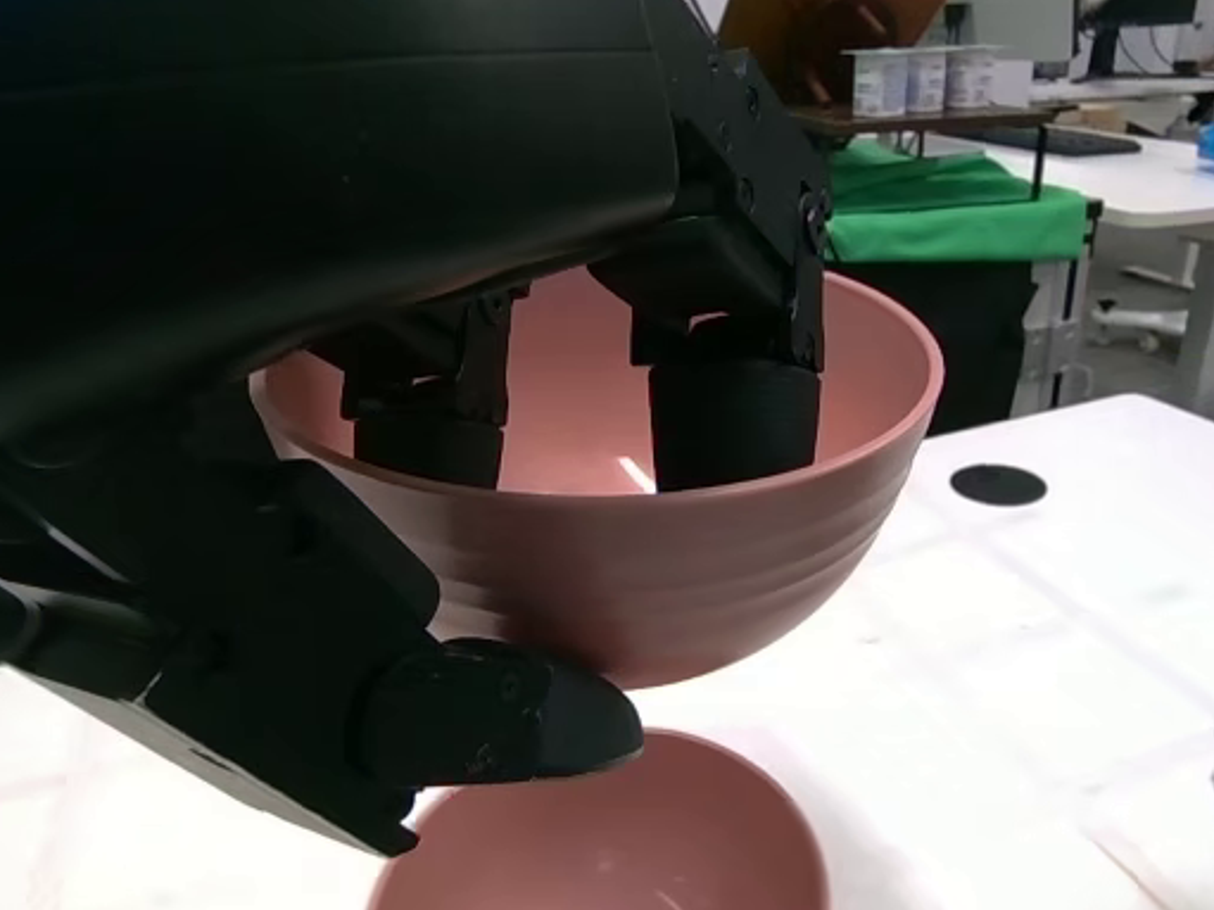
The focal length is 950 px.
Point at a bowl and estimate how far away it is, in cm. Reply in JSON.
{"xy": [652, 892], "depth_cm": 28.9}
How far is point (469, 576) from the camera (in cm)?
12.8
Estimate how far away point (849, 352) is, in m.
0.201
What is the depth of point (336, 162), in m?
0.062
